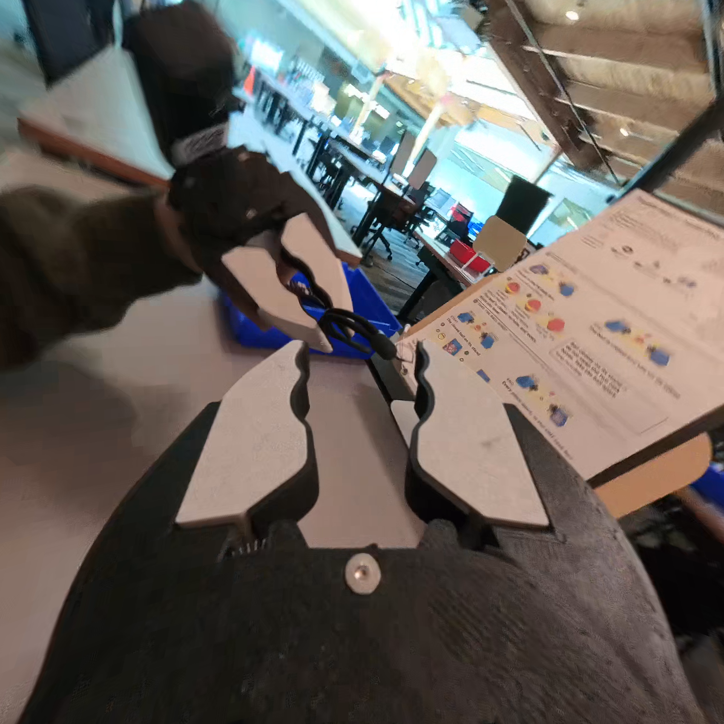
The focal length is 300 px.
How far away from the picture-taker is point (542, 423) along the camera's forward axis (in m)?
0.37

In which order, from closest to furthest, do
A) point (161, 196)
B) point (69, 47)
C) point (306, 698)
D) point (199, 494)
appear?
point (306, 698)
point (199, 494)
point (161, 196)
point (69, 47)

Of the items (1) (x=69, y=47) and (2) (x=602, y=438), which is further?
(1) (x=69, y=47)

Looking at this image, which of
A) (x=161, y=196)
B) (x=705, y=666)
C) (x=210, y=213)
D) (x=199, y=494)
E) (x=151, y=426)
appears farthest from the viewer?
(x=705, y=666)

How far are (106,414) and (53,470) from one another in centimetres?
6.3

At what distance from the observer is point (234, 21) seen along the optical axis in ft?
13.94

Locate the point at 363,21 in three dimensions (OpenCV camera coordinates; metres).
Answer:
(0.020, -5.133, 4.582)

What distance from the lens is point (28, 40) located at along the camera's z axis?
2765 millimetres

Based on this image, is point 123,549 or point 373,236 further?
point 373,236

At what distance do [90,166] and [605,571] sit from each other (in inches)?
35.83

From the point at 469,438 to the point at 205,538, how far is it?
6.3 centimetres

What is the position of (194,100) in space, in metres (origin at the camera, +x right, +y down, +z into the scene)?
(-0.079, -0.123, 0.143)

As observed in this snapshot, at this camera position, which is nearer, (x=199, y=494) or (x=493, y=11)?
(x=199, y=494)

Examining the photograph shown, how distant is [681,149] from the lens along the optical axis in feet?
1.93

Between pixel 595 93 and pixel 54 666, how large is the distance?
24.811 feet

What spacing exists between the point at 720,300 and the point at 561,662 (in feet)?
1.67

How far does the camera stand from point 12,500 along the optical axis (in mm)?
228

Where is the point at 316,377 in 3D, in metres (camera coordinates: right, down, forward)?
(-0.077, 0.026, 0.514)

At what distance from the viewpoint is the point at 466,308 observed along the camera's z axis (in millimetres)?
474

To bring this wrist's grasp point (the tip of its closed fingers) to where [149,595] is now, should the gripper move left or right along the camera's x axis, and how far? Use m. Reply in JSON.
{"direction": "left", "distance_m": 0.036}

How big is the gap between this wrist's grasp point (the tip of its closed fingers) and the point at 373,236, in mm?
4089

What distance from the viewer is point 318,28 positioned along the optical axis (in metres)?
4.55

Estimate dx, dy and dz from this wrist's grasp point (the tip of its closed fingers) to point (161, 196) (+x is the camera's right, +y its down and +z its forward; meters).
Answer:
(-0.155, -0.120, 0.090)

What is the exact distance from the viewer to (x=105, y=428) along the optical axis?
295mm

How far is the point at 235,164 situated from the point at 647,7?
18.556 ft

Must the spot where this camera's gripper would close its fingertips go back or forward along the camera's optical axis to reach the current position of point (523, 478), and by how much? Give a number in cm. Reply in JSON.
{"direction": "back", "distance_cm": 7.5}

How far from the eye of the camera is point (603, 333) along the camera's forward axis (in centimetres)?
37.9
